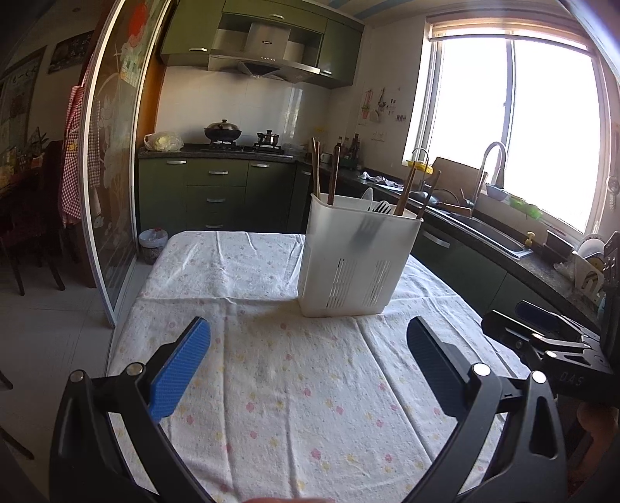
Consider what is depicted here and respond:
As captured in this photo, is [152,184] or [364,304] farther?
[152,184]

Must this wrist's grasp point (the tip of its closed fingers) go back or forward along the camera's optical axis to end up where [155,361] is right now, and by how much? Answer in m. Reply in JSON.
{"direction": "back", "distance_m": 0.065}

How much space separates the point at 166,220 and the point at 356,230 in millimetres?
1834

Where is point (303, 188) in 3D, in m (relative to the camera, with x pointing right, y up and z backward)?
(-0.034, 0.503, -1.802)

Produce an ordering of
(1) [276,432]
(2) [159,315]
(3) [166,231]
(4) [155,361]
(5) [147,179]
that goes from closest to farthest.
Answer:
(4) [155,361] < (1) [276,432] < (2) [159,315] < (5) [147,179] < (3) [166,231]

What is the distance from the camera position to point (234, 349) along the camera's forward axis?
247 mm

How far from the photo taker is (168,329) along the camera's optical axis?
24.6 cm

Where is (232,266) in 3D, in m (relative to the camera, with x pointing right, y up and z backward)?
(-0.133, -0.023, -0.409)

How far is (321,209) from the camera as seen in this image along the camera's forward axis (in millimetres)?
257

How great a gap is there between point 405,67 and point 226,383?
2.19 m

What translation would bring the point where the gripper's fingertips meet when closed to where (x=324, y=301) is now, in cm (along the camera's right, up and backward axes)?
(2.3, -2.9, -18.3)

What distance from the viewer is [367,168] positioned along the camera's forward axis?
1.94 m

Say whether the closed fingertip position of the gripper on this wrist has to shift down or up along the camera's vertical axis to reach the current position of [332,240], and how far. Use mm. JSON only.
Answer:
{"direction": "up", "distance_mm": 50}

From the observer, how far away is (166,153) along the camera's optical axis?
1.42 meters

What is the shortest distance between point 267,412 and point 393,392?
5.52 inches

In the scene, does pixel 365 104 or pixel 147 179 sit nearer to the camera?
pixel 147 179

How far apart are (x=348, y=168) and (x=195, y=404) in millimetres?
2038

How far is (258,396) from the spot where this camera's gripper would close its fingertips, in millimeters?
135

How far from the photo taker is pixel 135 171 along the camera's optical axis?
136.1cm

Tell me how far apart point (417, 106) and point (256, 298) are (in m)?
1.82

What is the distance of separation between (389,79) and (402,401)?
2.20 metres

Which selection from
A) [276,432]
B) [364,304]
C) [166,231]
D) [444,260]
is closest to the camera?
[276,432]

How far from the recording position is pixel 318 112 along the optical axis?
2270mm

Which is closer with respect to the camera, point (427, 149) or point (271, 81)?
point (427, 149)

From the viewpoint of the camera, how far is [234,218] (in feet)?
6.28

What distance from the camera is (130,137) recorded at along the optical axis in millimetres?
1135

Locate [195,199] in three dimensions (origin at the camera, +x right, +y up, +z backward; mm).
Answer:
(-877, 423, -1685)
